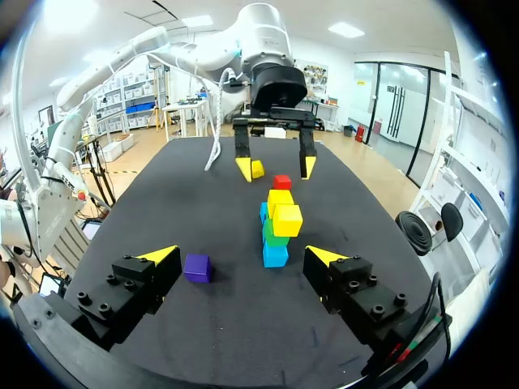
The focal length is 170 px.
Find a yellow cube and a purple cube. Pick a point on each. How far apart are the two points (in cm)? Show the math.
Yellow cube: pixel (287, 220), depth ≈ 19.2 cm
Purple cube: pixel (197, 269), depth ≈ 19.1 cm
Difference across the image ≈ 12.6 cm
Depth difference = 19.2 − 19.1 = 0.1 cm
Straight-line distance = √(difference across the image² + depth difference²) = √(12.6² + 0.1²) = 12.6 cm
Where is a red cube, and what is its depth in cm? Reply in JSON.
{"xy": [281, 181], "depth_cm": 37.5}
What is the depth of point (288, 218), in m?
0.194
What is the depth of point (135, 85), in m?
3.131
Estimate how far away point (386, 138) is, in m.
2.993
